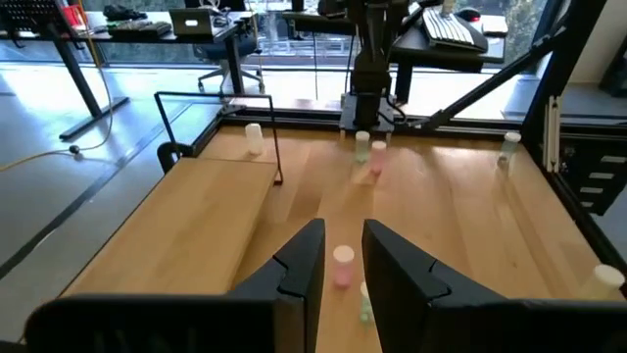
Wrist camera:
Tell me the distance from the camera to the pink bottle at (x=342, y=265). Round it.
The depth is 0.4 m.
I need to know if the spot at pixel (x=237, y=45) is closer than 1.3 m to the camera. True or false?
false
Camera distance of the spot at pixel (x=195, y=80)? Round it.
Somewhere near 3.5 m.
How much distance separates the camera from the spot at pixel (x=284, y=62)? Round it.
It's about 3.4 m away.
Is the spot at pixel (x=213, y=72) nearer than 6 m to the camera or not? True or false?
true
